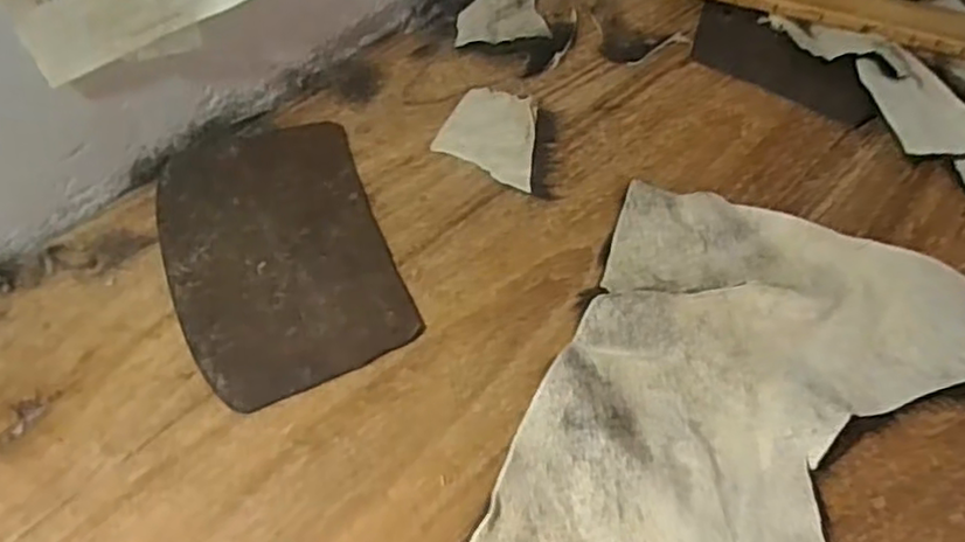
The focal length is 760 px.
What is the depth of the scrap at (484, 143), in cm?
53.7
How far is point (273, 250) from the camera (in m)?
0.476
